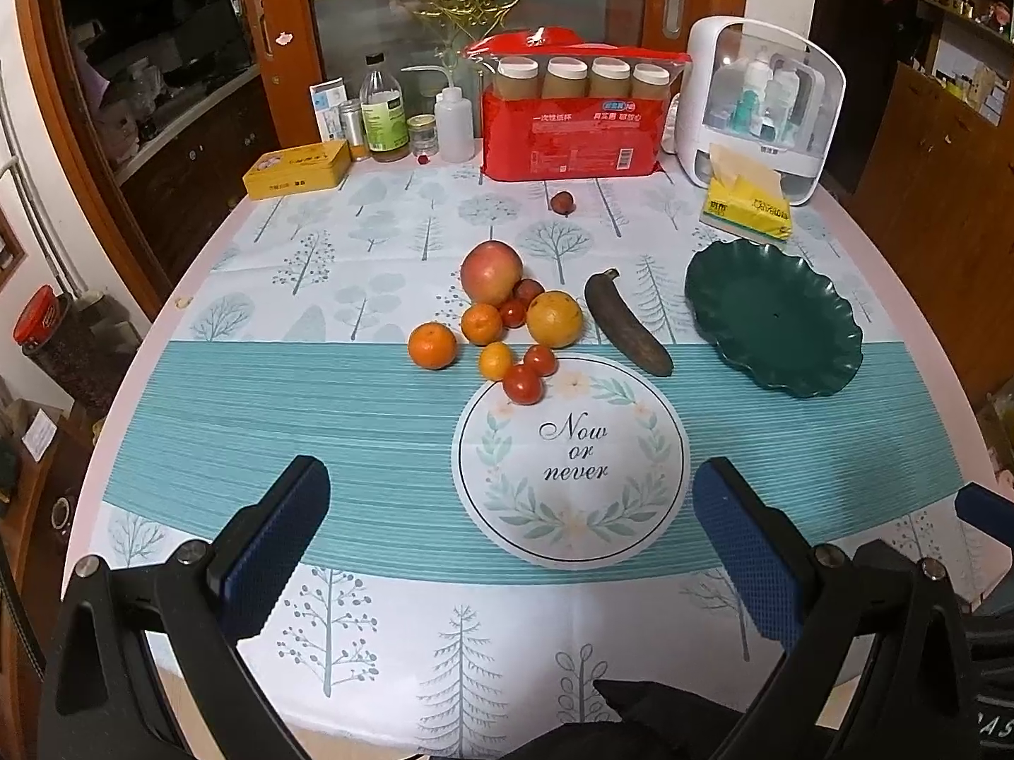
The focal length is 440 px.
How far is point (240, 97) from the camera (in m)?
1.495
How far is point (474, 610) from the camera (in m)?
0.270
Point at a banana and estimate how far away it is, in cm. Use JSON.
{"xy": [608, 309], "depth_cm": 42.5}
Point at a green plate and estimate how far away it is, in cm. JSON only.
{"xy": [774, 319], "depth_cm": 44.0}
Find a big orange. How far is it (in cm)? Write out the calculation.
Location: (432, 345)
Edge pixels: (408, 346), (456, 346)
Span in pixels = 456 − 408 = 48 px
Physical span ≈ 4.5 cm
Distance = focal length × physical span ÷ span in pixels = 440 × 4.5 ÷ 48 = 41.2 cm
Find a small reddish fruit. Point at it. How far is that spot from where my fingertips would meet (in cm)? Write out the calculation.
Where the fingertips would meet: pixel (505, 451), depth ≈ 13.1 cm
Small reddish fruit: pixel (522, 386), depth ≈ 37.3 cm
Ahead = object depth − fingertip depth = 37.3 − 13.1 = 24.2 cm
Right of the fingertips ≈ 1.4 cm
Down from the fingertips ≈ 0.7 cm
Straight-line distance = √(ahead² + right² + down²) = √(24.2² + 1.4² + 0.7²) = 24.3 cm
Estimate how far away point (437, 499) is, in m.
0.329
